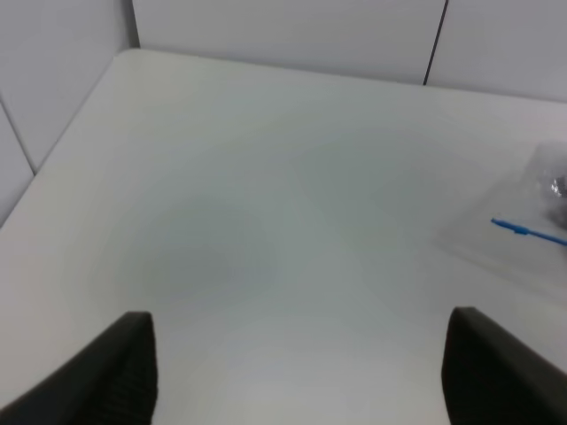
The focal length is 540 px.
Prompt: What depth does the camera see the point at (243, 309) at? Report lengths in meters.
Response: 0.462 m

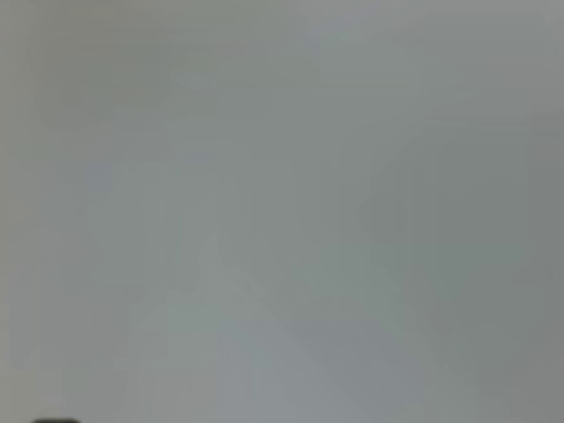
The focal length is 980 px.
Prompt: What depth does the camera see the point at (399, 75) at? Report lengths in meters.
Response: 0.558 m

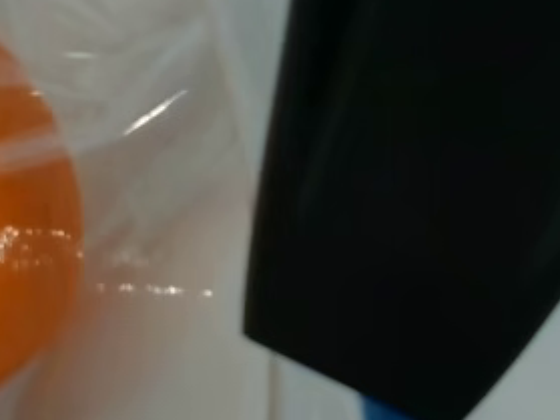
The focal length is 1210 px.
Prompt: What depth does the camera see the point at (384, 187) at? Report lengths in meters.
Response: 0.083 m

